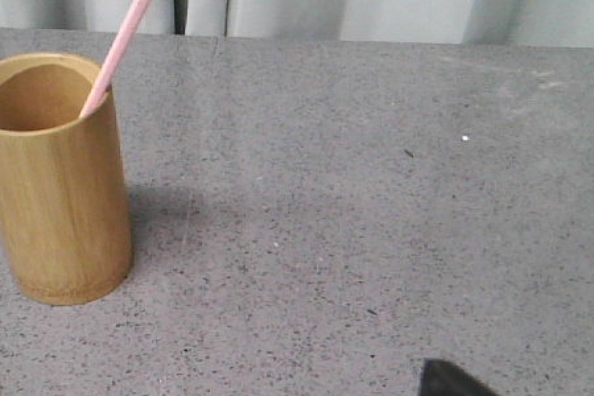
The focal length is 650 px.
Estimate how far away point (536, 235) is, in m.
0.44
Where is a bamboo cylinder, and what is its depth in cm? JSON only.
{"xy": [49, 164], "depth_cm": 32.0}
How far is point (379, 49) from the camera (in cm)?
63.1
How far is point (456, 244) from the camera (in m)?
0.44
